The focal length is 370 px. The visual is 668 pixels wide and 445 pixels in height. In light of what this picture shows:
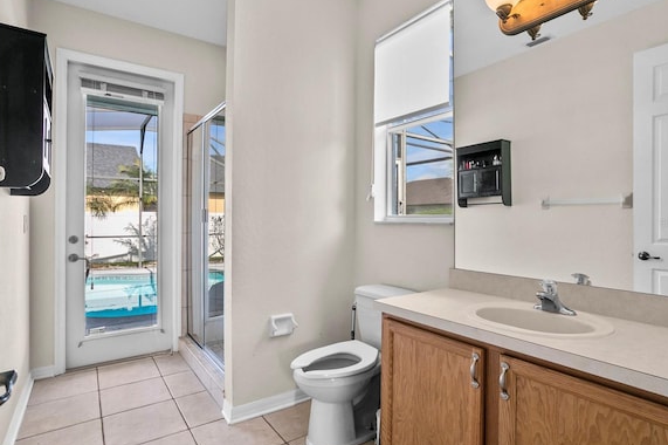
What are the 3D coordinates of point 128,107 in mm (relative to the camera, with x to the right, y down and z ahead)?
(-1715, -960, 3030)

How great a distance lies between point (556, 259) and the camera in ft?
5.15

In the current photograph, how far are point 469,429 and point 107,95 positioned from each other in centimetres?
329

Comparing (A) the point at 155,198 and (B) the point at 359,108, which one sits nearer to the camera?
(B) the point at 359,108

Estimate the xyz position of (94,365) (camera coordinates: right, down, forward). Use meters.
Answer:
(-1.90, 1.13, 2.88)

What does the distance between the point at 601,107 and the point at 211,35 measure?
2965 millimetres

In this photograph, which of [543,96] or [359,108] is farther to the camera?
[359,108]

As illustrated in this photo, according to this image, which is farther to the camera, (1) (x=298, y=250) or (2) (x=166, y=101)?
(2) (x=166, y=101)

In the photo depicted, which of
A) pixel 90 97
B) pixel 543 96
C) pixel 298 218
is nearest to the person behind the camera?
pixel 543 96

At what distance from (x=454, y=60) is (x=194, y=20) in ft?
7.02

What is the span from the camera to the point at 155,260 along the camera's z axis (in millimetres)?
3152

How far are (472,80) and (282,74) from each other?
1121 mm

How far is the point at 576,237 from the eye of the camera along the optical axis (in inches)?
59.6

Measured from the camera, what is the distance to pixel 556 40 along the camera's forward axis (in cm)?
158

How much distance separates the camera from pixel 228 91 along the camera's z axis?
215 cm

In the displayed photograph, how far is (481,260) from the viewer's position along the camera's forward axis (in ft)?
6.06

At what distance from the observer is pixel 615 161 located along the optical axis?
1.40 meters

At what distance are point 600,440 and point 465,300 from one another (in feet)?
2.47

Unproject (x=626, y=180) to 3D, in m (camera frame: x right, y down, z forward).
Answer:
(1.08, -0.15, 1.38)

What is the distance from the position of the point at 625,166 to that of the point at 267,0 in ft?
6.72

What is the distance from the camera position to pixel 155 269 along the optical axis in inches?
124

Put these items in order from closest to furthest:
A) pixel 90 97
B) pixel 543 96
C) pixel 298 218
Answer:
pixel 543 96 → pixel 298 218 → pixel 90 97

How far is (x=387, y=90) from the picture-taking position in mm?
2413
